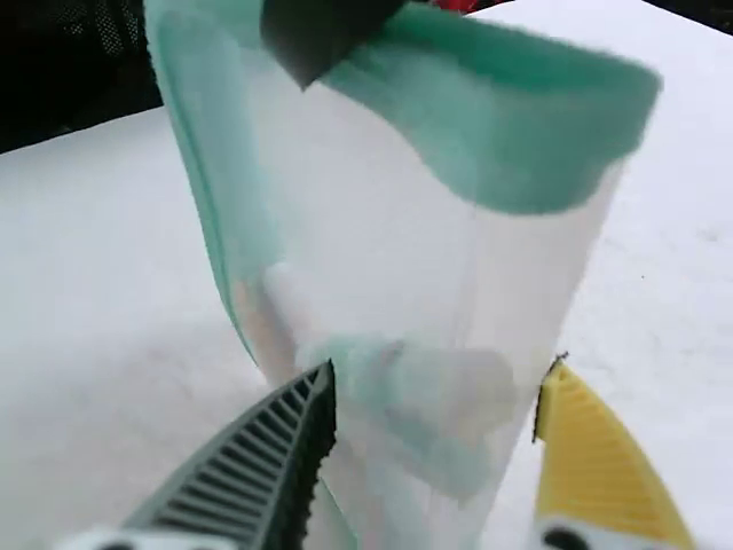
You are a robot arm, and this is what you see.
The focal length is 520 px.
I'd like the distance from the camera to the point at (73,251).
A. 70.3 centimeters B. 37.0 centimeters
B
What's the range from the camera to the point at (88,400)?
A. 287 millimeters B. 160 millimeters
A
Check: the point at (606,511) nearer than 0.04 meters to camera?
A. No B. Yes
A
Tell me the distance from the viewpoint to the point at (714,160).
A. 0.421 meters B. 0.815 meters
A
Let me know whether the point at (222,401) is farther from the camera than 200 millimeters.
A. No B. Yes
B
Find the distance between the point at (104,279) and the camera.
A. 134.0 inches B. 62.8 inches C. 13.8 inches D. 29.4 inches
C
